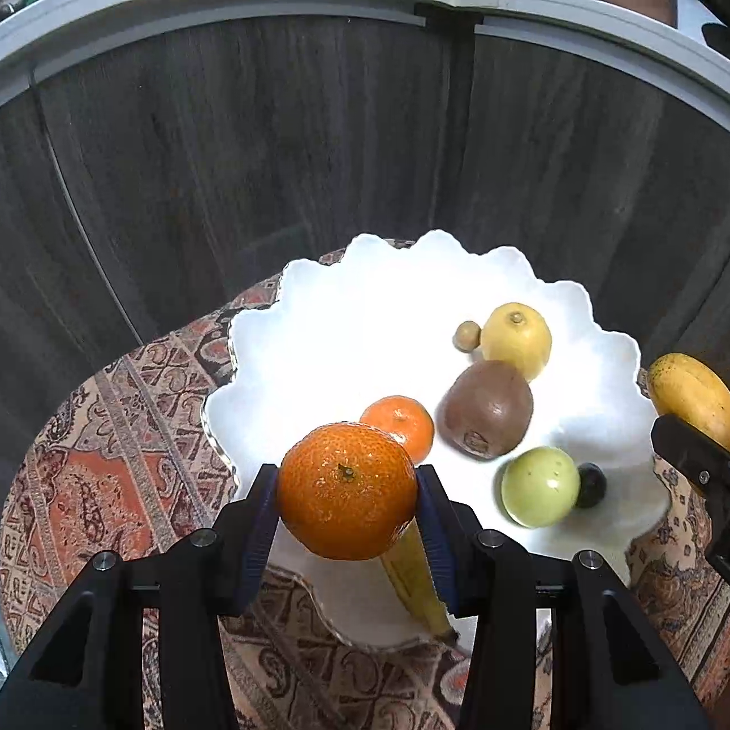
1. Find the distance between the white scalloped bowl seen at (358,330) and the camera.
253 mm
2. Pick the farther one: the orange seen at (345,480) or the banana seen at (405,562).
the banana
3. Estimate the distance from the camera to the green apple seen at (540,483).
159 mm
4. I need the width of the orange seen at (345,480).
43 mm
